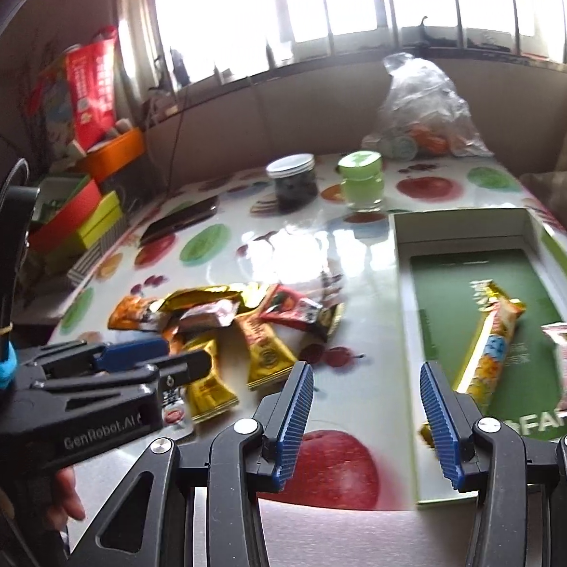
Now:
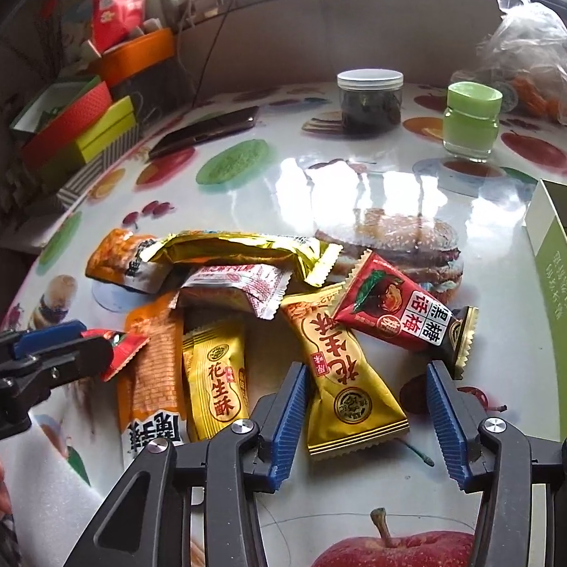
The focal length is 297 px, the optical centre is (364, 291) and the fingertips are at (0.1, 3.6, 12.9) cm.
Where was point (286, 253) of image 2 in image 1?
[235, 292]
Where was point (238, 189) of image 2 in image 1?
[209, 261]
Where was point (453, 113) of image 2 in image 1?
[347, 180]
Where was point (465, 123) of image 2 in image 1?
[356, 185]
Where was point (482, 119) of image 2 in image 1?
[366, 179]
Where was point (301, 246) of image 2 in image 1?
[245, 287]
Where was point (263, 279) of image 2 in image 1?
[224, 307]
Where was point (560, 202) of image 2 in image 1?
[404, 226]
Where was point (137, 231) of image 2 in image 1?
[144, 295]
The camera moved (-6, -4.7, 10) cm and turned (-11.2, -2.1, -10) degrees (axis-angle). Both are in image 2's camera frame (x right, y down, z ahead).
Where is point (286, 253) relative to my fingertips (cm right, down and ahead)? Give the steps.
Same point in image 1: (235, 292)
Lens distortion: small
Corrected for the turn = (235, 292) rotated by (11.2, 2.1, 10) degrees = (251, 212)
Shift in y = 212 - 253 = -41 px
Pixels from centre = 212 - 291 = -79 px
Depth = (focal length * move down - pixels from centre * move ahead) / shift = (297 * (-4.7) - (-79) * 10) / (-41) = (-1395.9 - (-790)) / (-41) = -605.9 / (-41) = 14.8 cm
Right of the camera = (x - centre x) * depth / focal length = (286 - 364) * 14.8 / 297 = -3.9 cm
Down from the camera = (y - centre y) * depth / focal length = (253 - 291) * 14.8 / 297 = -1.9 cm
Offset = (right, down, depth) - fingertips = (-3.9, -1.9, 14.8) - (0.1, 3.6, 12.9) = (-4.0, -5.5, 1.9) cm
Between the fingers? no
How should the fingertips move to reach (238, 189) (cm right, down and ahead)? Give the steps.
Same point in image 1: (209, 261)
Lens distortion: too large to triangulate
Depth ~ 22.5 cm
Right of the camera ~ -10.6 cm
Down from the camera ~ -8.7 cm
Offset = (right, down, depth) - fingertips = (-10.6, -8.7, 22.5) - (0.1, 3.6, 12.9) = (-10.7, -12.3, 9.6) cm
Between the fingers? no
